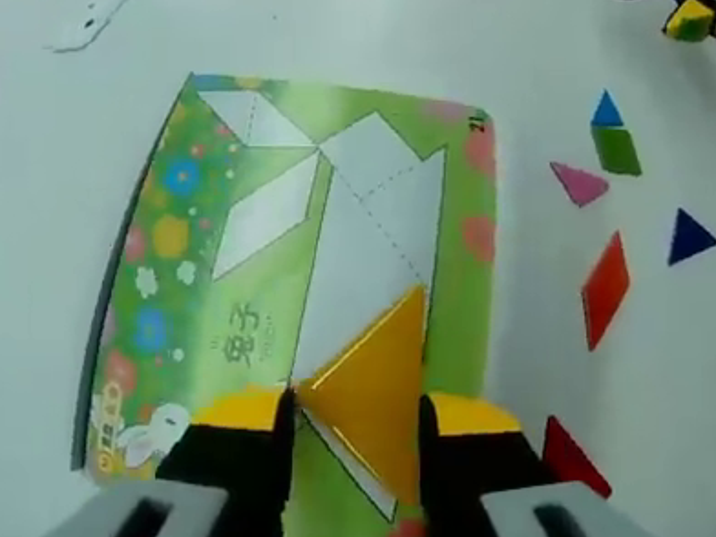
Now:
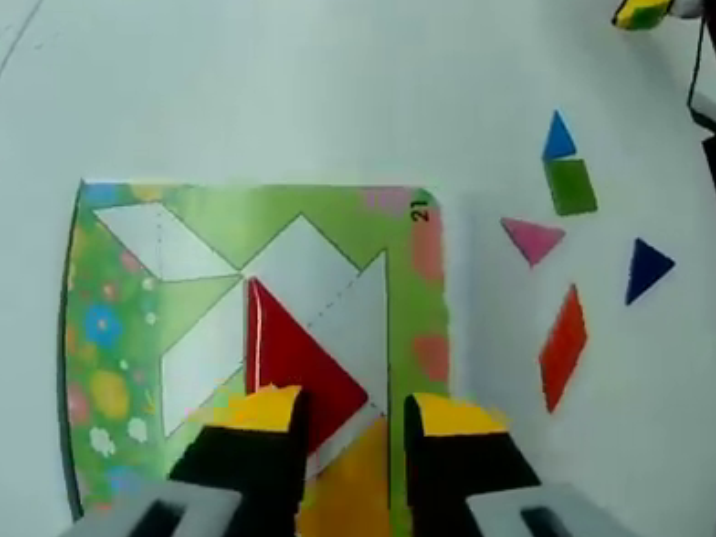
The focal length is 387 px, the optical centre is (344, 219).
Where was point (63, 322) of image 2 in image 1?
[144, 174]
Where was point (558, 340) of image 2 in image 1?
[601, 278]
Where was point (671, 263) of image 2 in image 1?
[714, 241]
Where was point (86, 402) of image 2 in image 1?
[145, 241]
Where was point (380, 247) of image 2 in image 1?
[441, 144]
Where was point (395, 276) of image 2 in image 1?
[451, 170]
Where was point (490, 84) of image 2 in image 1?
[547, 62]
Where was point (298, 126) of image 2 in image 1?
[381, 67]
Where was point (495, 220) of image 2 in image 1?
[545, 161]
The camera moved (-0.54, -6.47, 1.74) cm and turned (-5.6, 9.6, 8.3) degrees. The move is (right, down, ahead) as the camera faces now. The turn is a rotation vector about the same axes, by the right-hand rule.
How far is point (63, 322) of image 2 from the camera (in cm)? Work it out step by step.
Match in image 1: (144, 174)
Lens distortion: too large to triangulate
Depth ≈ 12.8 cm
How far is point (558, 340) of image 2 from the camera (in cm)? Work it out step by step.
Match in image 1: (601, 278)
Lens distortion: too large to triangulate
Depth ≈ 16.6 cm
